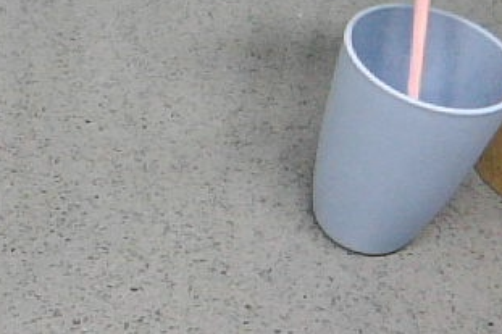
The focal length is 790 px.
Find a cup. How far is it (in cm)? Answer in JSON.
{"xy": [397, 154], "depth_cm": 33.6}
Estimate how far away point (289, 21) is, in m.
0.539
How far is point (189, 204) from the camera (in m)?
0.406
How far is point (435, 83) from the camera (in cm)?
38.6
